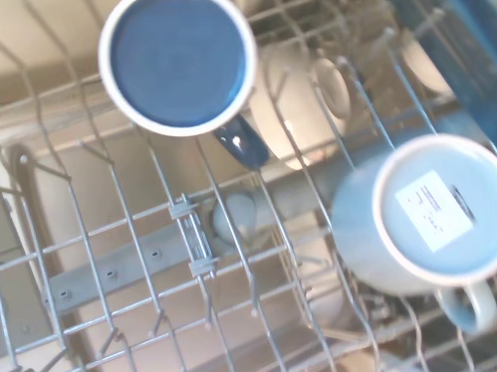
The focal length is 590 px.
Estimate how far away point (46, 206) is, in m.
0.679
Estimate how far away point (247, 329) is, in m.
0.727
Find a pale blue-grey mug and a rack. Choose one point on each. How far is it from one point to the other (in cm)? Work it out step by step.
Pale blue-grey mug: at (431, 213), depth ≈ 31.2 cm
Rack: at (147, 266), depth ≈ 44.2 cm
Gap across the image ≈ 17.3 cm
Depth gap = 44.2 - 31.2 = 13.0 cm
Straight-line distance = √(gap across the image² + depth gap²) = √(17.3² + 13.0²) = 21.6 cm
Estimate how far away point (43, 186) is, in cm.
68.3
